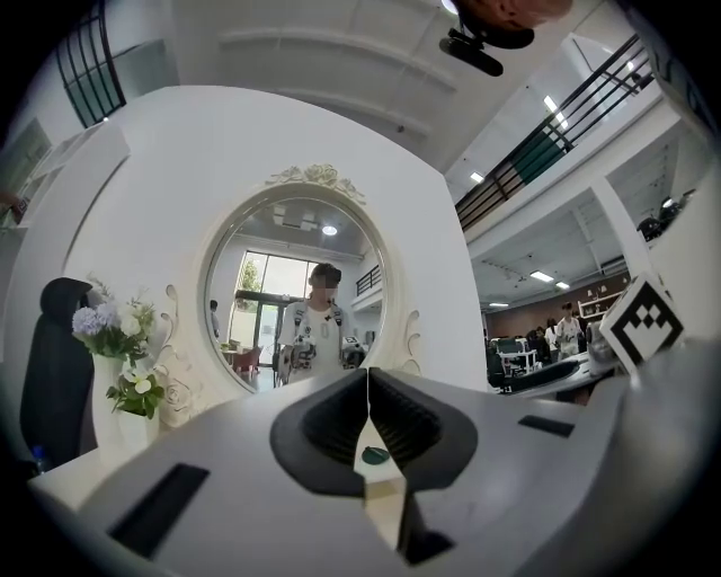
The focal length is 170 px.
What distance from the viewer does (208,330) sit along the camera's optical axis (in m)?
0.287

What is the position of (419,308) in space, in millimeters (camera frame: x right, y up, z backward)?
(168, -63, -492)

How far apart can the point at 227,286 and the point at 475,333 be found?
81.0cm

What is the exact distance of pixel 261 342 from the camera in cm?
33.9

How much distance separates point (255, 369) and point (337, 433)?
0.343 metres

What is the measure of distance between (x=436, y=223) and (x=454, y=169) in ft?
13.311

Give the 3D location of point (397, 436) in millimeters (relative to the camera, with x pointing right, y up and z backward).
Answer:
(18, -82, -74)

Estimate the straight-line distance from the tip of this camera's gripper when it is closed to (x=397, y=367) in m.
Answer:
0.318

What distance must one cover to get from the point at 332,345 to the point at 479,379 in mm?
560

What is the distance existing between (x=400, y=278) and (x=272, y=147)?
0.651m

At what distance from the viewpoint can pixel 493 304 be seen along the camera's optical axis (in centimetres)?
468.2

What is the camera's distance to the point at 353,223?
0.521 metres

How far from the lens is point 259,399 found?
0.064 meters

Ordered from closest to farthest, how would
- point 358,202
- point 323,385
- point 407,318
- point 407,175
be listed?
point 323,385 < point 407,318 < point 358,202 < point 407,175

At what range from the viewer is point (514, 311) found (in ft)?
14.550

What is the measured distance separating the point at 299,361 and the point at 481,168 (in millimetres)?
5141

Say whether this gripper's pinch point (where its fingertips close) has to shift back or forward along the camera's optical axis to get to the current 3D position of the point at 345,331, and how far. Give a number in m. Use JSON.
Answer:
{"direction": "forward", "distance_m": 0.302}

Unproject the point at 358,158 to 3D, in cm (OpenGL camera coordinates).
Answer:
(-1.9, 53.6, -60.9)

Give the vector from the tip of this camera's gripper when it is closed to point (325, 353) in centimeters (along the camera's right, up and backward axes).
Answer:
(-9.8, -10.3, -27.1)

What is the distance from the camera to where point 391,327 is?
41.1cm

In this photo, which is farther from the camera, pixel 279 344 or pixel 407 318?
pixel 407 318

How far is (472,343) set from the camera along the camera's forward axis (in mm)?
552

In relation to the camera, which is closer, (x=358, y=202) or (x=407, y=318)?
(x=407, y=318)

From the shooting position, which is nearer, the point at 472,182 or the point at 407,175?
the point at 407,175

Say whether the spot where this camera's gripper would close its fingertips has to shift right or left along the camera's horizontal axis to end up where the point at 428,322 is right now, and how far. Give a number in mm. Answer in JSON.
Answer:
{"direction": "right", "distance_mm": 189}

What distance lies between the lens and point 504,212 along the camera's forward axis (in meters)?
1.861

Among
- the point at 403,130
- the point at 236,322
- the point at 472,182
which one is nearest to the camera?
the point at 236,322
